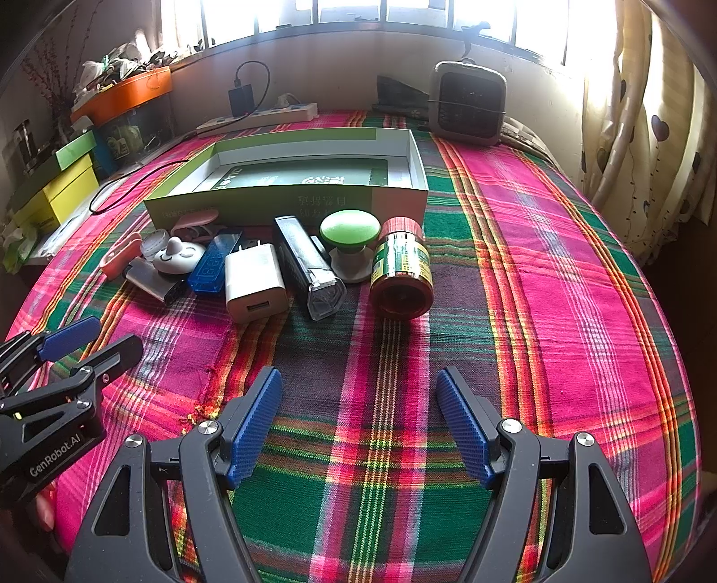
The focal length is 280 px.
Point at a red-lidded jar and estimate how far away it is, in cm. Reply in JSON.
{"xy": [402, 282], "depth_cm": 12.6}
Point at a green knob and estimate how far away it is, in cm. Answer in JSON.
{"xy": [344, 227], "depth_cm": 14.8}
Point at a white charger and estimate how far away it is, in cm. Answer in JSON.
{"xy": [255, 282], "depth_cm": 13.6}
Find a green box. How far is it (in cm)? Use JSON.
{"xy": [309, 175], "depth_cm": 25.4}
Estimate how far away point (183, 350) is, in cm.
13.1
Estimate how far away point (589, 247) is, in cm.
19.3
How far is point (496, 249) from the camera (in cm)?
18.3
